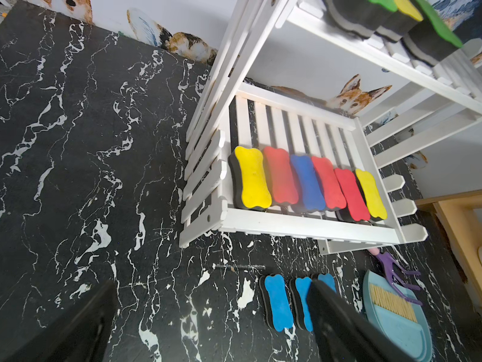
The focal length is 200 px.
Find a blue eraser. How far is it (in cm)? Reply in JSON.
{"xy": [312, 198], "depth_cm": 24.3}
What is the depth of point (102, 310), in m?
0.087
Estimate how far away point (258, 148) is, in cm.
27.2
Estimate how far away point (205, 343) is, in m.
0.276
